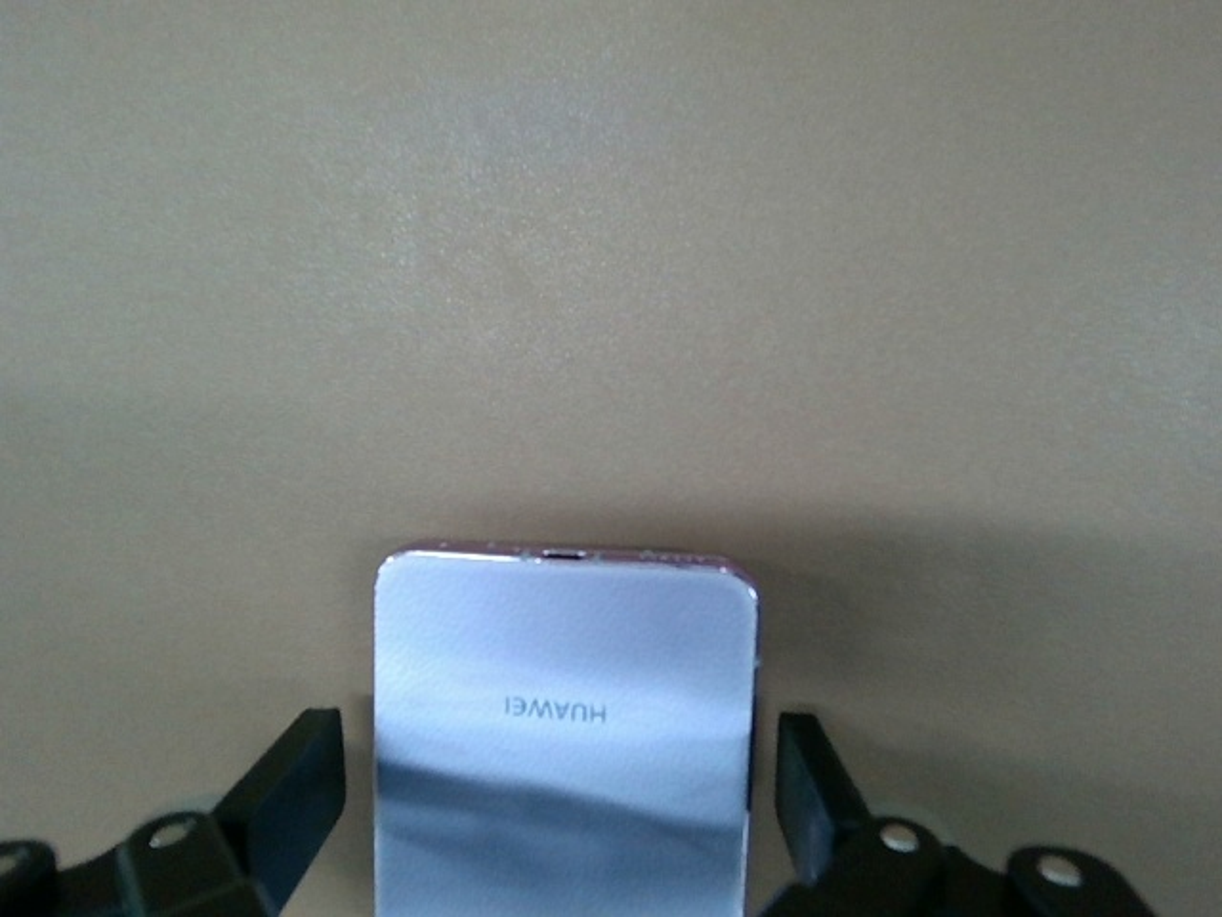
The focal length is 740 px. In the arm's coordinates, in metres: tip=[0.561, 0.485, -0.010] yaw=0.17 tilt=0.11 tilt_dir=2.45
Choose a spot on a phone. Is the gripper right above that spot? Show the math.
Phone: at (560, 734)
Spot straight below the gripper: (567, 730)
Error right in the image ≈ 0.001 m
Error up in the image ≈ 0.008 m
Image right, in the arm's axes = (cos(yaw), sin(yaw)) = (cos(0.17), sin(0.17)) = (0.986, 0.169)
Image up, in the arm's axes = (-sin(yaw), cos(yaw)) = (-0.169, 0.986)
Move = error right × image right + error up × image up = 0.001 × (0.986, 0.169) + 0.008 × (-0.169, 0.986) = (0.000, 0.008) m
New position = tip + move = (0.561, 0.485) + (0.000, 0.008) = (0.561, 0.493) m
Length of the move = √(0.000² + 0.008²) = 0.008 m
Lined up (within 0.02 m)? 0.008 < 0.02, so yes
